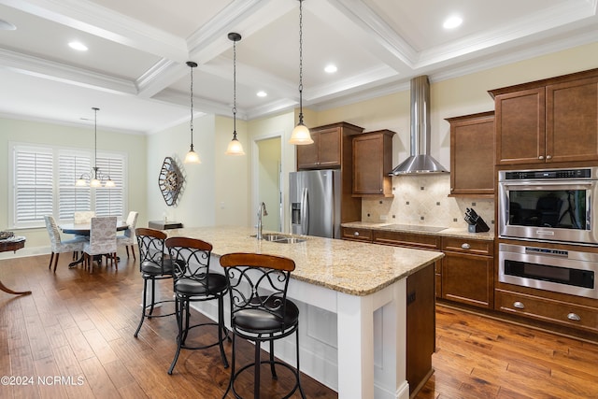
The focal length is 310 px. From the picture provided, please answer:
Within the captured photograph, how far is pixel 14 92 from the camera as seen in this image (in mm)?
4891

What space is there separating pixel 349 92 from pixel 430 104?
1.16m

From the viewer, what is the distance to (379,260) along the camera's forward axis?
210cm

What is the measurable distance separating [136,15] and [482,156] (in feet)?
12.6

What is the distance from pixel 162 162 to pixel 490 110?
6.77 m

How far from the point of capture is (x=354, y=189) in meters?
4.65

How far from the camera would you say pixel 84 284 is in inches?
178

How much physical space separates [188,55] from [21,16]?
1450mm

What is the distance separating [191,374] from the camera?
2273mm

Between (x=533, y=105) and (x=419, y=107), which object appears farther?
(x=419, y=107)

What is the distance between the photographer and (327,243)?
9.24 feet

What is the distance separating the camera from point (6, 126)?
20.1 ft

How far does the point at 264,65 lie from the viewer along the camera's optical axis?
13.1 feet

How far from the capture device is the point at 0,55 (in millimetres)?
3418

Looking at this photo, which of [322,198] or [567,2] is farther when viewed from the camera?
[322,198]

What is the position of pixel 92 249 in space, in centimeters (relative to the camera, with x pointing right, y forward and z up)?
(-350, 520, -84)

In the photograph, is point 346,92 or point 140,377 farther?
point 346,92

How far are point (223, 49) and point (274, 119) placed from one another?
2.46m

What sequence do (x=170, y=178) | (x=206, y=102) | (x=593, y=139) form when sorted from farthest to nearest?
(x=170, y=178)
(x=206, y=102)
(x=593, y=139)

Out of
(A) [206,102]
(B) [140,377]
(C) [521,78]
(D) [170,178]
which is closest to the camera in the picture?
(B) [140,377]

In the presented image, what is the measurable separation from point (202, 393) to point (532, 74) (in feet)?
14.3

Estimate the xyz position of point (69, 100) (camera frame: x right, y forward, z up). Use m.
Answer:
(-3.96, 5.29, 1.71)

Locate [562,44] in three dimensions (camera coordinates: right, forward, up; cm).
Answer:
(270, 313, 159)
